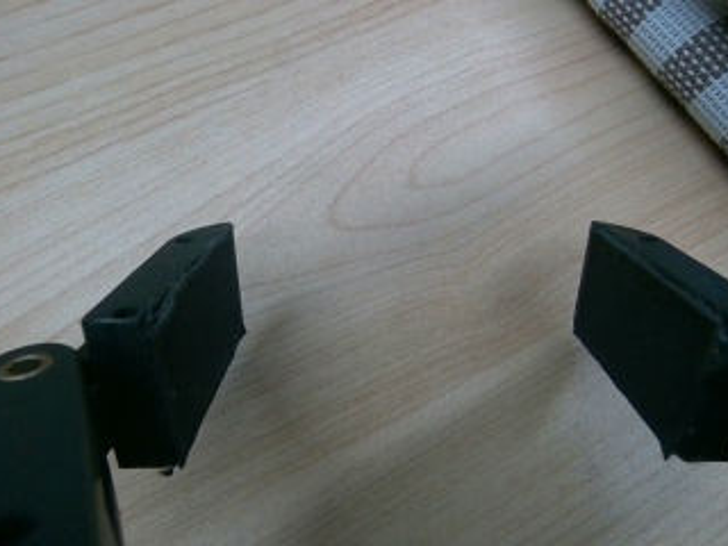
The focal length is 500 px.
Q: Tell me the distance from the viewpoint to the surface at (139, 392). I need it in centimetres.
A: 6.8 cm from the camera.
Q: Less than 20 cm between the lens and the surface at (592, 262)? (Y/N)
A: Y
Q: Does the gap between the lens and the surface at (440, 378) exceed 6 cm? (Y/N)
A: Y
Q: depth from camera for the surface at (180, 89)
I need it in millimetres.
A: Approximately 130 mm.
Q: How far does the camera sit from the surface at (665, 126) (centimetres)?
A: Around 12.1 cm.
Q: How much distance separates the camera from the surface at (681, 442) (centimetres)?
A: Close to 7.1 cm.
